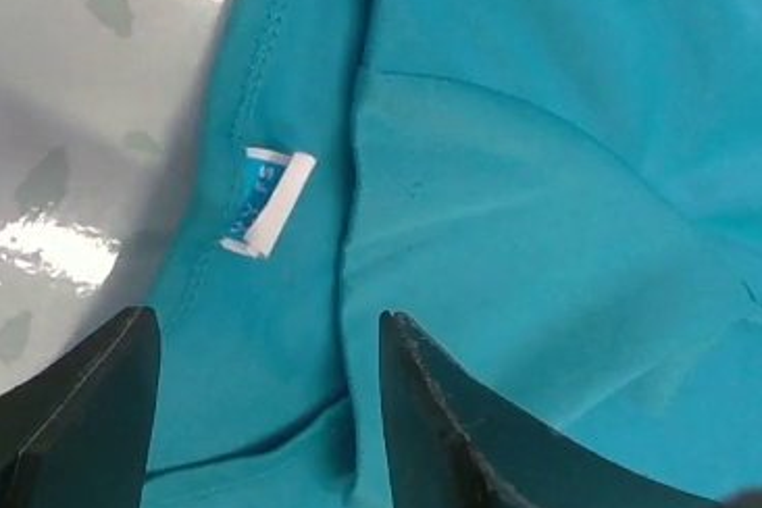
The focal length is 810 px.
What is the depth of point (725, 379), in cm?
29.9
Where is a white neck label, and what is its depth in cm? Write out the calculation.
Pixel: (267, 202)
Edges: (252, 256), (282, 152)
Apparent span = sqrt((282 - 252)^2 + (256 - 152)^2) = 108 px
Real span: about 2.6 cm
Distance = focal length * real span / apparent span = 810 * 2.6 / 108 = 19.5 cm
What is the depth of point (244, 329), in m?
0.21
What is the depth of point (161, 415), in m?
0.21
